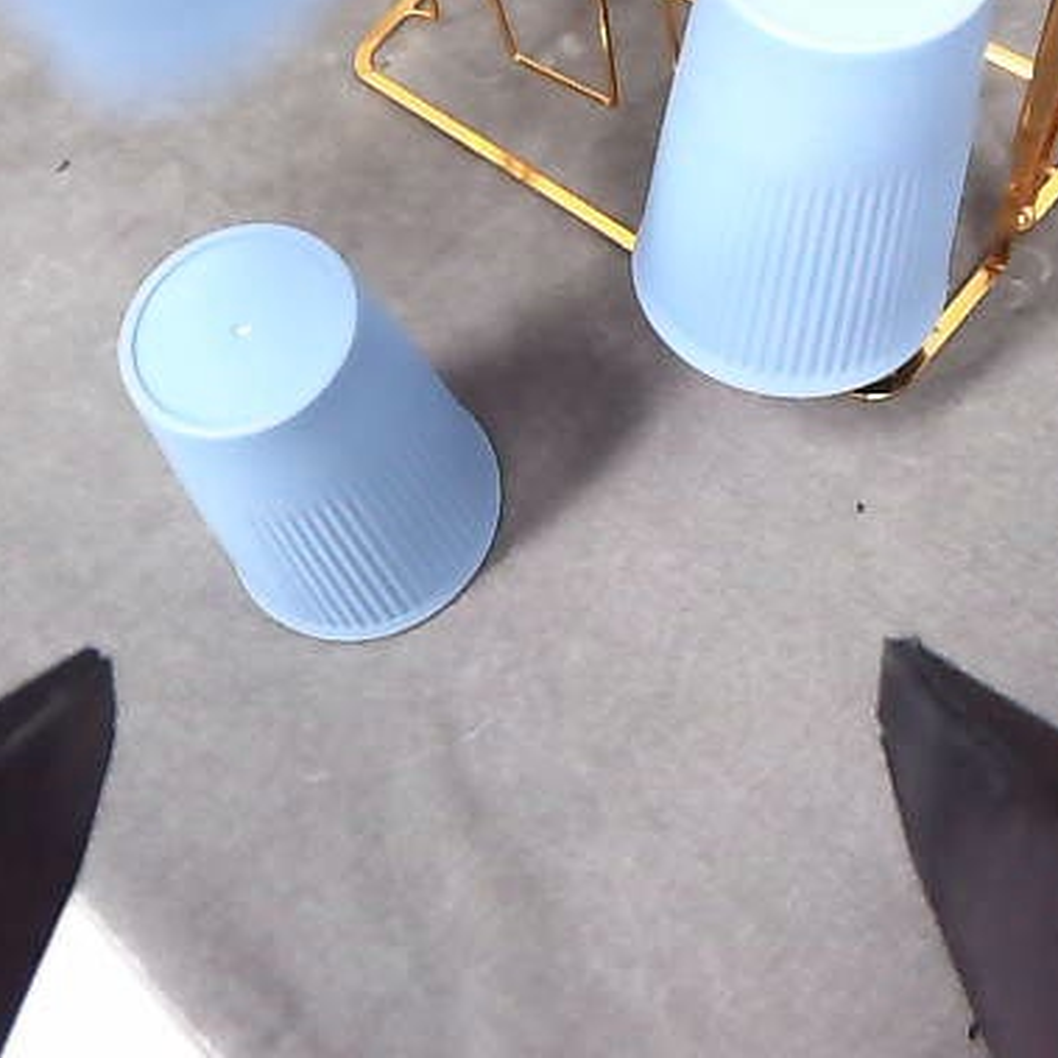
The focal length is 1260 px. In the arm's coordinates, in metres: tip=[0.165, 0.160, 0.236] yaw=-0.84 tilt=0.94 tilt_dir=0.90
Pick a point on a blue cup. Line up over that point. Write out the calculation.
Blue cup: pixel (336, 470)
Spot straight below the gripper: (690, 974)
Gap right in the image ≈ -0.066 m
Gap up in the image ≈ 0.096 m
Image right, in the arm's axes = (cos(yaw), sin(yaw)) = (cos(-0.84), sin(-0.84)) = (0.667, -0.745)
Image up, in the arm's axes = (-sin(yaw), cos(yaw)) = (0.745, 0.667)
Move = gap right · image right + gap up · image up = -0.066 · (0.667, -0.745) + 0.096 · (0.745, 0.667) = (0.027, 0.113) m
Target = tip + move = (0.165, 0.160) + (0.027, 0.113) = (0.192, 0.273) m
Length of the move = √(0.027² + 0.113²) = 0.116 m
Lined up already (within 0.02 m)? 0.116 ≥ 0.02, so no
